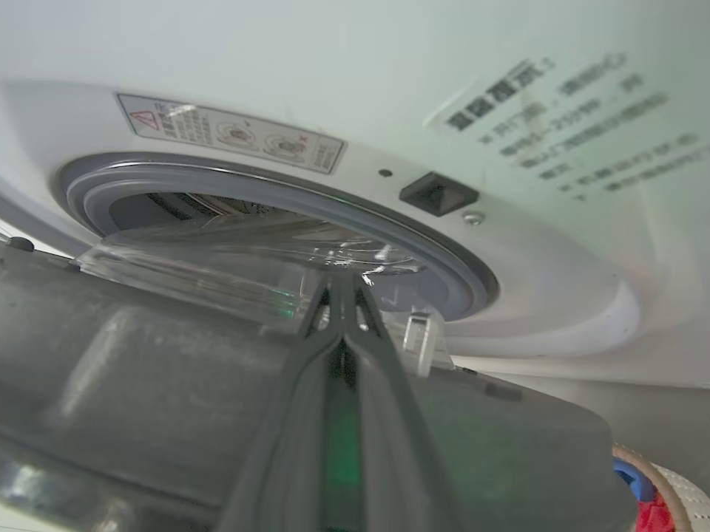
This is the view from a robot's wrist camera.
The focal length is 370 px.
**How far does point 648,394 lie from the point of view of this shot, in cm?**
approximately 45.2 centimeters

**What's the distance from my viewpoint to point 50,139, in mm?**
approximately 155 millimeters

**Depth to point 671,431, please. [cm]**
approximately 43.1 centimeters

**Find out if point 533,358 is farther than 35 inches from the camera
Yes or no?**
no

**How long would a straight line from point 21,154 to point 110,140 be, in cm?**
approximately 7.9 centimeters

